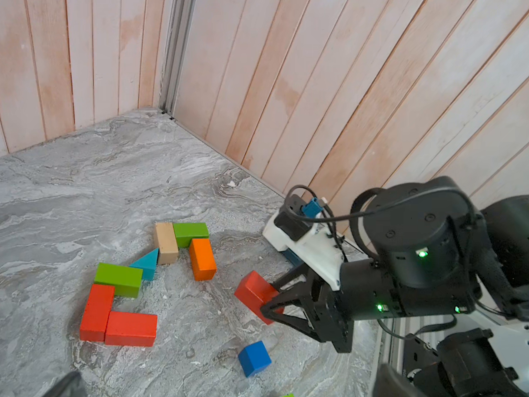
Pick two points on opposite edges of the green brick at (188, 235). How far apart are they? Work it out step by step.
Physical span ≈ 5.8 cm
Endpoints: (175, 235), (209, 235)
Span in pixels = 209 − 175 = 34 px
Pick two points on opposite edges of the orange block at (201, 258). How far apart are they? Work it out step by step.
Physical span ≈ 6.5 cm
Endpoints: (197, 239), (207, 279)
Span in pixels = √((207 − 197)² + (279 − 239)²) = 41 px
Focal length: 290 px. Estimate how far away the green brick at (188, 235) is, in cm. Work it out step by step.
Depth = focal length × physical span ÷ span in pixels = 290 × 5.8 ÷ 34 = 49.5 cm
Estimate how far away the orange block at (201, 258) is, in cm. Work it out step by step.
Depth = focal length × physical span ÷ span in pixels = 290 × 6.5 ÷ 41 = 46.0 cm
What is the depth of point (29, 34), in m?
0.450
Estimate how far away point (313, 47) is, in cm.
60.6
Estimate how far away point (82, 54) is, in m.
0.540
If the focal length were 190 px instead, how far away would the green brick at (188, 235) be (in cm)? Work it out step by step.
Depth = focal length × physical span ÷ span in pixels = 190 × 5.8 ÷ 34 = 32.4 cm
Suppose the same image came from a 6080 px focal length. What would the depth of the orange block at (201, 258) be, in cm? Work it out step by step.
Depth = focal length × physical span ÷ span in pixels = 6080 × 6.5 ÷ 41 = 963.9 cm
